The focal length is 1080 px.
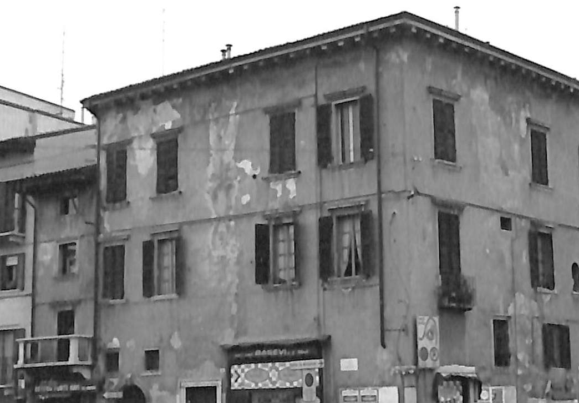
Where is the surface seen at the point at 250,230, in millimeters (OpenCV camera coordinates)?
(-1122, 825, 31307)

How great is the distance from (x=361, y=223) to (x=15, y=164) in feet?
46.5

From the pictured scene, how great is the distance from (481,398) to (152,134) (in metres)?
13.0

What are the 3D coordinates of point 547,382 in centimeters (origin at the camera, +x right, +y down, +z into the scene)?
(764, 537, 3171)

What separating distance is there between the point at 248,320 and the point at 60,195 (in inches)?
361

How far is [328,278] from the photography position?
1158 inches

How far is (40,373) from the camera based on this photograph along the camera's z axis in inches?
1360

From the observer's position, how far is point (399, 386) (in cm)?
2772

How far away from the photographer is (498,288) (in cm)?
3075

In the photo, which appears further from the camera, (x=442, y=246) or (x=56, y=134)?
(x=56, y=134)

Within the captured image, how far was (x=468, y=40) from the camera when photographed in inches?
1212

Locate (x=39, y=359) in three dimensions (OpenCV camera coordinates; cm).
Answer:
(-795, 503, 3481)

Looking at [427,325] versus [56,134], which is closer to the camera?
[427,325]

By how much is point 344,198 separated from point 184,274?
5.86 m

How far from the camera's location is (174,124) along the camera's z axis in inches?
1323

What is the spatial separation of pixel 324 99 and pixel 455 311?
22.7 feet

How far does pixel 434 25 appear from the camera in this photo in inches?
1168

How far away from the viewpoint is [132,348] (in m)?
33.1

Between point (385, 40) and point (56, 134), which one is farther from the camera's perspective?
point (56, 134)

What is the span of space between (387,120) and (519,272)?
21.0ft

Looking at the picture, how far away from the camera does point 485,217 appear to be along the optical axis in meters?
30.8
